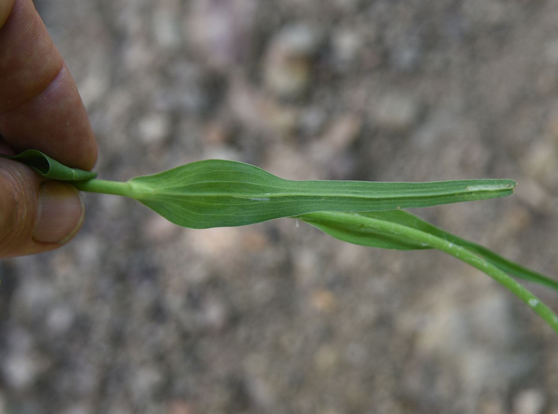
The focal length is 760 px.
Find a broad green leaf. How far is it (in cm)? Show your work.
Location: (286, 196)
Edges: (131, 196), (510, 193)
Size in pixels = √((510 - 131)² + (196 - 193)²) = 379 px
Real size ≈ 9.2 cm
Depth = focal length · real size / size in pixels = 760 · 9.2 / 379 = 18.4 cm
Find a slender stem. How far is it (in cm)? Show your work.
Location: (105, 187)
Edges: (72, 183), (131, 190)
Size in pixels = √((131 - 72)² + (190 - 183)²) = 59 px
Real size ≈ 1.5 cm
Depth = focal length · real size / size in pixels = 760 · 1.5 / 59 = 19.3 cm
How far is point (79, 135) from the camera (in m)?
0.205
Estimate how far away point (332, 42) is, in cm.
28.6
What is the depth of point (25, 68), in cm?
19.5
